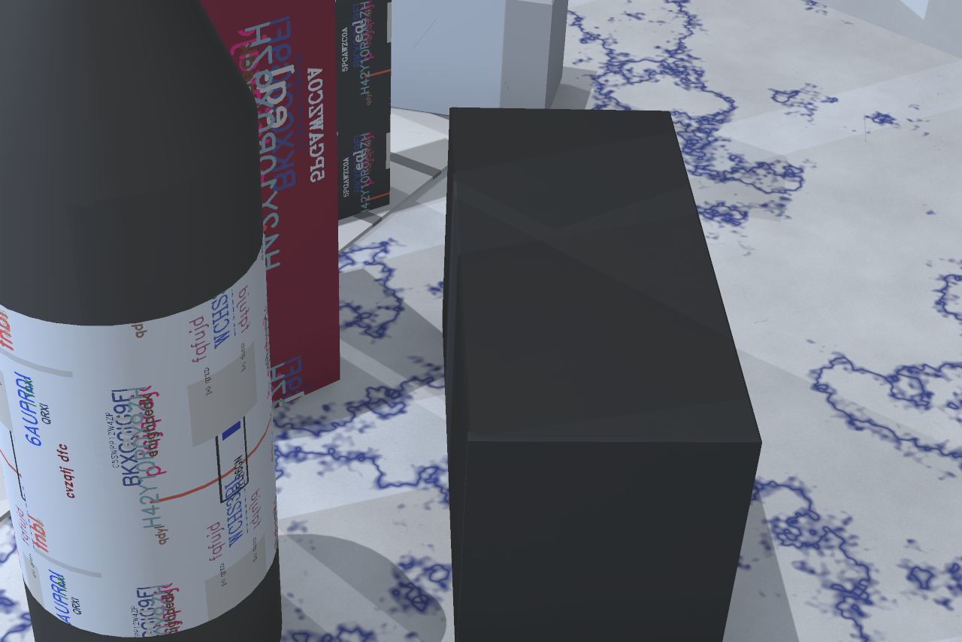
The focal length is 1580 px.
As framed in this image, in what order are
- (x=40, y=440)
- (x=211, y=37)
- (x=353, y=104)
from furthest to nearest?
(x=353, y=104), (x=40, y=440), (x=211, y=37)

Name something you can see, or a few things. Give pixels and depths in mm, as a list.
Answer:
- box (587, 385): 450 mm

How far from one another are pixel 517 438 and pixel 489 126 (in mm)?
169

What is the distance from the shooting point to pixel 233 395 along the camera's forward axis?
1.354 feet

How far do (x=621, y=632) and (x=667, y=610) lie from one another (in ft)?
0.053

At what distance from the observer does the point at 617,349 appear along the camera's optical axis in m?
0.465

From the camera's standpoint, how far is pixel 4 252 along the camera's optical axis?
1.218ft

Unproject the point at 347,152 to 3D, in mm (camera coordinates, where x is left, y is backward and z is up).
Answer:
(56, -668, 71)

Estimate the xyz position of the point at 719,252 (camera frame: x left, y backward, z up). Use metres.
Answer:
(-0.103, -0.683, 0.030)

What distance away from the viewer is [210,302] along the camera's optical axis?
0.389m

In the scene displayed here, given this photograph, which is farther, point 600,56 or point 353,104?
point 600,56

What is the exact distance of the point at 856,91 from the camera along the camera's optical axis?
31.73 inches

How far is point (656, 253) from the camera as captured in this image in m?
0.505

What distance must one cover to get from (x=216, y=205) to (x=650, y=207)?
0.633 ft

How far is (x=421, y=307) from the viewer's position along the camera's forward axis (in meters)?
0.642

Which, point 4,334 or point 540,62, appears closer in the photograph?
point 4,334

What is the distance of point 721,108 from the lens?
78.5cm

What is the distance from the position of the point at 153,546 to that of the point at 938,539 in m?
0.276
